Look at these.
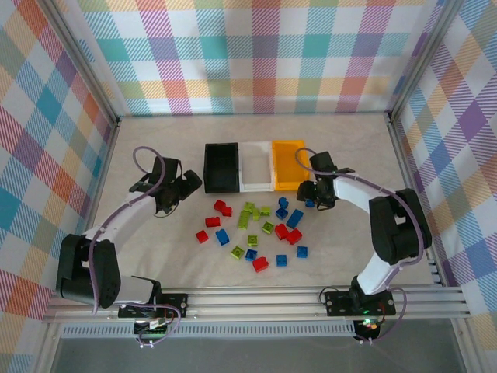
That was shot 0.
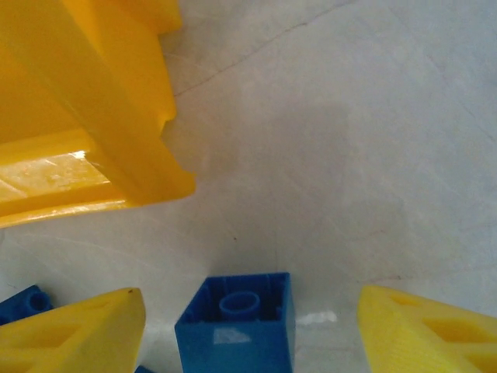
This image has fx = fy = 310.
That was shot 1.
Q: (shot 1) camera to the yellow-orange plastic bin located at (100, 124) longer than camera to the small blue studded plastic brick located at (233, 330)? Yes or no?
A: no
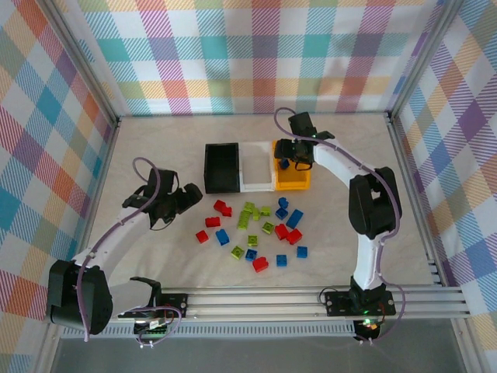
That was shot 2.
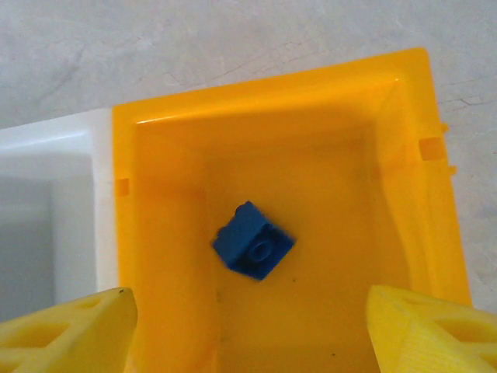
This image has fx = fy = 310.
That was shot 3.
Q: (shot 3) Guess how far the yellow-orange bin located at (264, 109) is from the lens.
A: 11.8 cm
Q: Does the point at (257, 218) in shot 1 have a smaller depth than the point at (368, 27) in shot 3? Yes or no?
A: yes
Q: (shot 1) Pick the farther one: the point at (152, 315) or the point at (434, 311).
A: the point at (152, 315)
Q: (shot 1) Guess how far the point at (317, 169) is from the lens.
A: 10.1 cm
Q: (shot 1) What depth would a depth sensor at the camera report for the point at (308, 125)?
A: 9.9 cm
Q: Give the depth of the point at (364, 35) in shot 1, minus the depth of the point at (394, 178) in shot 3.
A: -3.1 cm
